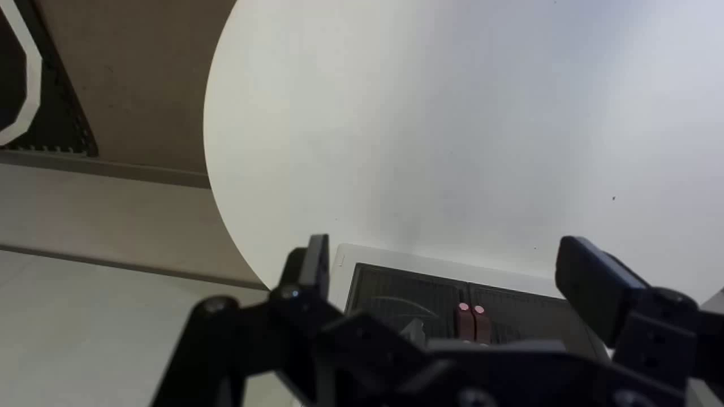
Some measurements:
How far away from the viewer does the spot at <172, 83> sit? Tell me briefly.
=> The spot at <172, 83> is at a depth of 165.4 cm.
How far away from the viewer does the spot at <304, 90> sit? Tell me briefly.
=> The spot at <304, 90> is at a depth of 65.8 cm.
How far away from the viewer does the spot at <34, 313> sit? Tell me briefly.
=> The spot at <34, 313> is at a depth of 109.1 cm.
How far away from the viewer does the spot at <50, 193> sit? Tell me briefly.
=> The spot at <50, 193> is at a depth of 161.0 cm.
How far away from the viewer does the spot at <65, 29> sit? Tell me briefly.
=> The spot at <65, 29> is at a depth of 162.0 cm.
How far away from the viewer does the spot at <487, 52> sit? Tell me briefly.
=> The spot at <487, 52> is at a depth of 58.2 cm.
